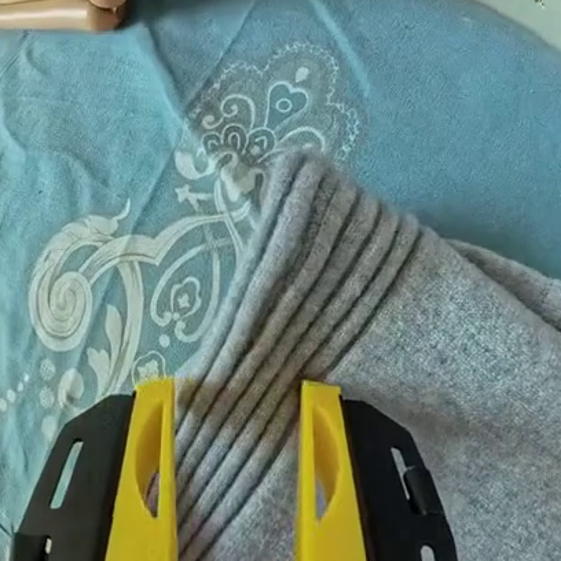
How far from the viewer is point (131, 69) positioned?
31.0cm

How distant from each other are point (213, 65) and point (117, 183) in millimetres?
124

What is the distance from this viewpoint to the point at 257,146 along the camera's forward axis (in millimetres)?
283

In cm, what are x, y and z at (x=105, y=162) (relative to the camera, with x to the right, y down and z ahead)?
(-14.3, -10.6, 30.7)

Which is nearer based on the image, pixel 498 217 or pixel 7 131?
pixel 498 217

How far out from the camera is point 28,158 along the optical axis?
1.061 feet

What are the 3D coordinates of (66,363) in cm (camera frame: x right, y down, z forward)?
(-18.4, 6.3, 29.3)

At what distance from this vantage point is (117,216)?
0.299m

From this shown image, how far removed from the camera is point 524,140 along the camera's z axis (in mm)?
254

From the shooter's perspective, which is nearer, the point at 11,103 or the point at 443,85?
the point at 443,85

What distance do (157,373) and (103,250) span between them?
0.111m

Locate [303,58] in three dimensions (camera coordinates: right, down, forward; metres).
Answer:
(0.021, -0.175, 0.287)

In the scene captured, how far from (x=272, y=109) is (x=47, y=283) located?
0.235 meters

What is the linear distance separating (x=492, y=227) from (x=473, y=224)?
0.046 feet

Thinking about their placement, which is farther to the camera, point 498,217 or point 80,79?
point 80,79

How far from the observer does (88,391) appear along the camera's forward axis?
28.7 centimetres

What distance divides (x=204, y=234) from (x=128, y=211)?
2.74 inches

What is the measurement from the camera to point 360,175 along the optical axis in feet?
0.891

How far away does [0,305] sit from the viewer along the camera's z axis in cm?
31.2

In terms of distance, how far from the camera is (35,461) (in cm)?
28.9

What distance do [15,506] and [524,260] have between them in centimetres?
50.8
